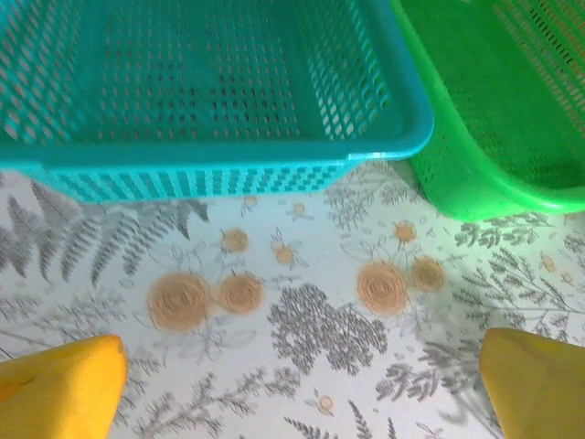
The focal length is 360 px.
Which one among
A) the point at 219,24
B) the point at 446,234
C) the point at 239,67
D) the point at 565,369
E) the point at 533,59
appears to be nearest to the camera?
the point at 565,369

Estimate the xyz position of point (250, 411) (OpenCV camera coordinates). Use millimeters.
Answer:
(-27, 117, 217)

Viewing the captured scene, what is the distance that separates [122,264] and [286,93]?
0.207 metres

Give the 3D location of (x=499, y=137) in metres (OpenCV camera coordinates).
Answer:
(0.209, -0.085, 0.362)

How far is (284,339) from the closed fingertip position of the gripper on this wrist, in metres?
0.153

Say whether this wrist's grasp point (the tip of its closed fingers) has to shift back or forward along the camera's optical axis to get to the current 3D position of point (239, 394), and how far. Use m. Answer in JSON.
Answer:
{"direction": "forward", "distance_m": 0.127}

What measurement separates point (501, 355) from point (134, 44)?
36.8 centimetres

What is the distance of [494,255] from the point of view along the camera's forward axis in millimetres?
302

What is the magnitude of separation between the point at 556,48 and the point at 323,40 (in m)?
0.314

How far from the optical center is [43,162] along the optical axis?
15.1cm

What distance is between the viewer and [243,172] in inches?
8.65

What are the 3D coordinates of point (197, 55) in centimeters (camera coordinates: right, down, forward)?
(-9.2, -15.6, 33.5)

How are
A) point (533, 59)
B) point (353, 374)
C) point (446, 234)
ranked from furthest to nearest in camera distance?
point (533, 59)
point (446, 234)
point (353, 374)

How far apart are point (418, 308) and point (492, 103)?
0.843 ft

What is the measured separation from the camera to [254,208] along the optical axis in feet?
0.916

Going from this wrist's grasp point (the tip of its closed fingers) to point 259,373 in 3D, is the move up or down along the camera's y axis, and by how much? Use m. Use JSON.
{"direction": "down", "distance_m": 0.064}

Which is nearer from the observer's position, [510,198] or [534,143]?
[510,198]

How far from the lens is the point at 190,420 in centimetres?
20.9

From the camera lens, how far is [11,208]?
0.800 ft

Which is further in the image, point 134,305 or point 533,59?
point 533,59

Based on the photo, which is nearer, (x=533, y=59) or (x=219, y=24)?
(x=219, y=24)

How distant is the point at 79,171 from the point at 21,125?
95 millimetres

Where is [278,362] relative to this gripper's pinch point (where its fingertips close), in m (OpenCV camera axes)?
(-0.013, 0.059, 0.139)

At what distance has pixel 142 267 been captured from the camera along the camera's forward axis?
9.57 inches

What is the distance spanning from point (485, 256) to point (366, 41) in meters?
0.199

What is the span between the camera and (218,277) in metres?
0.250

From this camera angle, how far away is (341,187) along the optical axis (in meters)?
0.303
